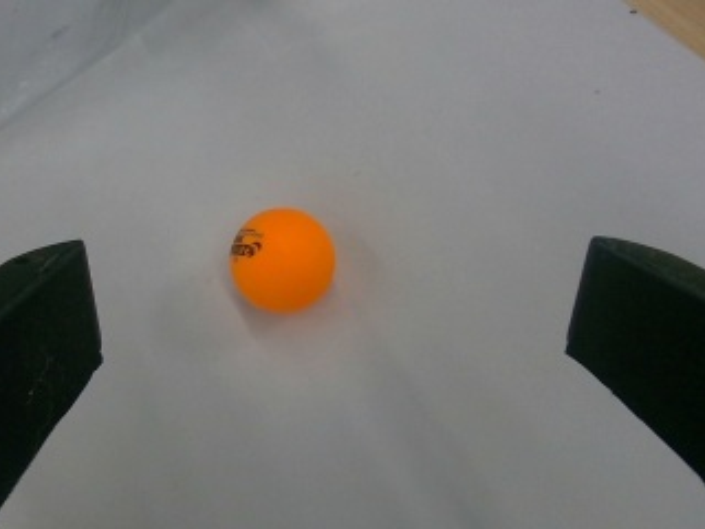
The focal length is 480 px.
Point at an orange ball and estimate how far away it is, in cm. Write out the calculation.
Position in the image: (280, 261)
Endpoints: (283, 208), (283, 314)
Span in the image = 314 - 208 = 106 px
Real span ≈ 3.9 cm
Depth = focal length · real span / span in the image = 480 · 3.9 / 106 = 17.7 cm
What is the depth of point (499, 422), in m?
0.177
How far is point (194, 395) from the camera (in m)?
0.189
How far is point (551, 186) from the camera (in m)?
0.208
